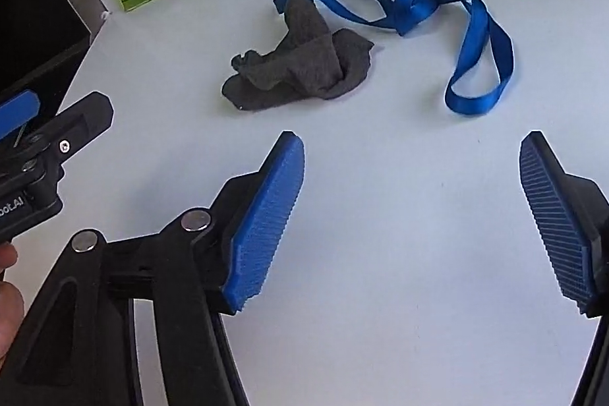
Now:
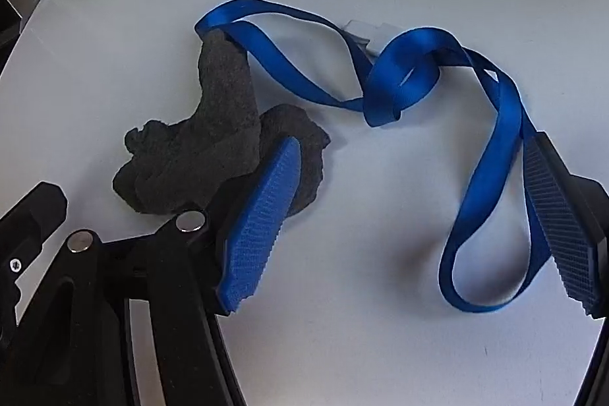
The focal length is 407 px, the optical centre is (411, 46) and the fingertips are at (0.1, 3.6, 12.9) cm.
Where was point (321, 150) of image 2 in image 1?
[368, 48]
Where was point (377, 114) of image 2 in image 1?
[402, 21]
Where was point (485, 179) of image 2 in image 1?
[467, 50]
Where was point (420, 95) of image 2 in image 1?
[427, 14]
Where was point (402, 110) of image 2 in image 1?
[418, 22]
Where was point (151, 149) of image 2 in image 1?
[255, 62]
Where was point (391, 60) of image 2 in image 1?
out of view
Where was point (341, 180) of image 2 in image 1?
[382, 66]
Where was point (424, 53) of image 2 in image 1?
out of view
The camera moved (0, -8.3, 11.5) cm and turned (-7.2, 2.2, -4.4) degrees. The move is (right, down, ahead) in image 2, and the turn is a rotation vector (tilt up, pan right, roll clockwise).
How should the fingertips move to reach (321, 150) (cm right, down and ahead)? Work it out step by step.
In image 1: (368, 48)
Lens distortion: small
Corrected for the turn = (368, 48) rotated by (7.2, -2.2, 4.4) degrees = (354, -7)
Shift in y = -7 - 150 = -157 px
Pixels from centre = -7 - 46 = -53 px
Depth = (focal length · move down - pixels from centre · move ahead) / shift = (407 · (-8.3) - (-53) · 11.5) / (-157) = (-3378.1 - (-609.5)) / (-157) = -2768.6 / (-157) = 17.6 cm
Right of the camera ≈ -4.1 cm
Down from the camera ≈ 4.7 cm
From the fingertips = (right, down, depth) - fingertips = (-4.1, 4.7, 17.6) - (0.1, 3.6, 12.9) = (-4.2, 1.1, 4.7) cm
If I closed now, would that point be between the fingertips? no
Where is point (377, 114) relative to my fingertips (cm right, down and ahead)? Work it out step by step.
In image 1: (402, 21)
Lens distortion: small
Corrected for the turn = (402, 21) rotated by (7.2, -2.2, 4.4) degrees = (390, -32)
Shift in y = -32 - 114 = -146 px
Pixels from centre = -32 - 46 = -78 px
Depth = (focal length · move down - pixels from centre · move ahead) / shift = (407 · (-8.3) - (-78) · 11.5) / (-146) = (-3378.1 - (-897)) / (-146) = -2481.1 / (-146) = 17.0 cm
Right of the camera = (x - centre x) · depth / focal length = (377 - 411) · 17.0 / 407 = -1.4 cm
Down from the camera = (y - centre y) · depth / focal length = (114 - 46) · 17.0 / 407 = 2.8 cm
From the fingertips = (right, down, depth) - fingertips = (-1.4, 2.8, 17.0) - (0.1, 3.6, 12.9) = (-1.5, -0.8, 4.1) cm
If I closed now, would that point be between the fingertips? no
